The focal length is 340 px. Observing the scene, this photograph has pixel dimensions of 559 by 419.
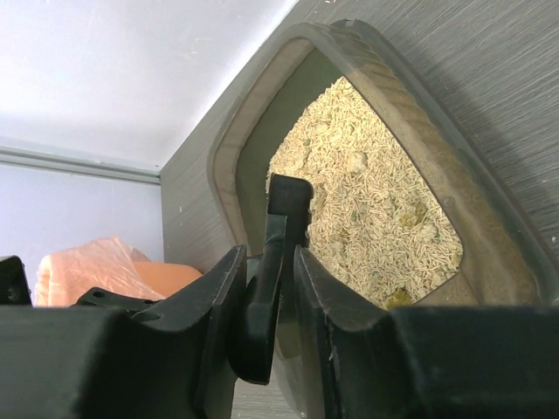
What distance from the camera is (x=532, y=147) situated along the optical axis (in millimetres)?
251

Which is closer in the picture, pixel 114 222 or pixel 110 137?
pixel 110 137

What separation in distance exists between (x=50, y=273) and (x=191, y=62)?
0.412 m

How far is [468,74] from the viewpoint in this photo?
0.292 meters

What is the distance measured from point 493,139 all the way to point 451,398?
30.1 cm

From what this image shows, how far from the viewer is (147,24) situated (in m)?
0.524

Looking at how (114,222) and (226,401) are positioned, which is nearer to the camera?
(226,401)

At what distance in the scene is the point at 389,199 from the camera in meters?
0.320

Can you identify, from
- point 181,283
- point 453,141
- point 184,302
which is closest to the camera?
point 184,302

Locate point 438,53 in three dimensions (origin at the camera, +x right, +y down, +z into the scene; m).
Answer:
(0.152, -0.149, 0.317)

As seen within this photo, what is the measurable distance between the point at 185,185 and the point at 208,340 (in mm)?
716

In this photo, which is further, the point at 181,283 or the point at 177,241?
the point at 177,241

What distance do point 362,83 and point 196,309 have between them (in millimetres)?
230

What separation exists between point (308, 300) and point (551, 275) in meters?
0.169

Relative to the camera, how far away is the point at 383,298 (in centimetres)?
32.1

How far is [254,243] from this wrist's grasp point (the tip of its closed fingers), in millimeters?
271

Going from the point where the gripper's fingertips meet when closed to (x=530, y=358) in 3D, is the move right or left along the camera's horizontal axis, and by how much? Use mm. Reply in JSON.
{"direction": "right", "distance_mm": 25}

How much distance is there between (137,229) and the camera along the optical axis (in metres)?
0.877

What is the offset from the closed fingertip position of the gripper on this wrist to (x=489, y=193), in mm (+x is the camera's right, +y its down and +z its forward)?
(132, -30, 56)

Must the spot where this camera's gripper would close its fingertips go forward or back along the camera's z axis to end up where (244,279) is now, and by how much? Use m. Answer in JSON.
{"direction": "back", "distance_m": 0.023}

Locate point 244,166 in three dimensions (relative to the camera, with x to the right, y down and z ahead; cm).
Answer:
(-4.0, -6.4, 46.6)

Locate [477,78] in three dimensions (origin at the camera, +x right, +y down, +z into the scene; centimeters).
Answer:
(17.1, -11.4, 28.7)

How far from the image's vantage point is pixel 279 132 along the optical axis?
44.9cm

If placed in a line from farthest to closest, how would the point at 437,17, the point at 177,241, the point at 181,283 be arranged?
the point at 177,241 > the point at 181,283 > the point at 437,17

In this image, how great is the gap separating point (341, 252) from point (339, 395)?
299 millimetres

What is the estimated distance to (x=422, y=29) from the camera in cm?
33.2

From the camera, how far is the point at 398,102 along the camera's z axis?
0.244 metres
